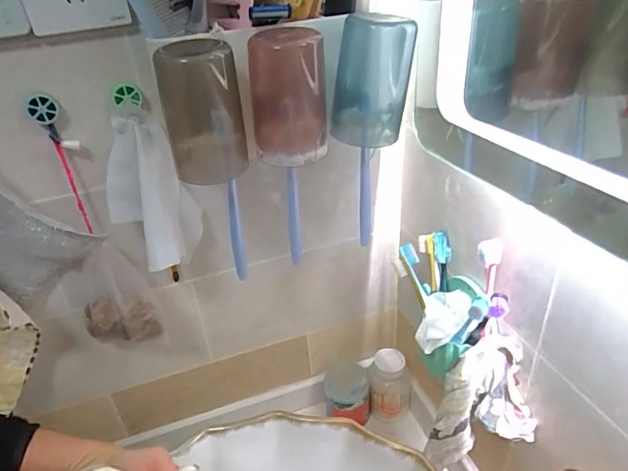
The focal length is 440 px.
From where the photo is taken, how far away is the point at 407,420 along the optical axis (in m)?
0.72

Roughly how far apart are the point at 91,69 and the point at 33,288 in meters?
0.26

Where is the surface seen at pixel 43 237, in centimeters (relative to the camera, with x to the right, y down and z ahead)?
(-29.3, 0.2, 45.5)

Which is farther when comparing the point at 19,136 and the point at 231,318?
the point at 231,318

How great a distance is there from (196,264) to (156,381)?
208mm

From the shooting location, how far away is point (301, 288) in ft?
2.09

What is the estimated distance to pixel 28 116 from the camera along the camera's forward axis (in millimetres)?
413

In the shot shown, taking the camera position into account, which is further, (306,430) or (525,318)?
(306,430)

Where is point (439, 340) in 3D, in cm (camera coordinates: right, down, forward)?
(13.6, 11.4, 49.2)

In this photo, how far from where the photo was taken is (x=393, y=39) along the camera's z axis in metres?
0.40

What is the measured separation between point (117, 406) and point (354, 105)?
20.94 inches

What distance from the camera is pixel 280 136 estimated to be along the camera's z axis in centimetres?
42.3

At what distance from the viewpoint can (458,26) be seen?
0.39m

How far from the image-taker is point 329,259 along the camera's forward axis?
0.62 meters

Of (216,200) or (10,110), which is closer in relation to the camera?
(10,110)

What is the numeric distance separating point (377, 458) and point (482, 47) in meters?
0.46

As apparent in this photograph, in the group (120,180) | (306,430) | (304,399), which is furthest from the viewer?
(304,399)

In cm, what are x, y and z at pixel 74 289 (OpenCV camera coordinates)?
(-29.4, 6.6, 52.1)

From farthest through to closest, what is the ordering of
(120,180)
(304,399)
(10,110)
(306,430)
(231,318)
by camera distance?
(304,399)
(231,318)
(306,430)
(120,180)
(10,110)

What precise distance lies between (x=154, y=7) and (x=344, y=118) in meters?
0.21

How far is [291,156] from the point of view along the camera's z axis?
1.338 feet

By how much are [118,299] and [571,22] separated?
1.884 ft

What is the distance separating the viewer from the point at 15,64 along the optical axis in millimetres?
388
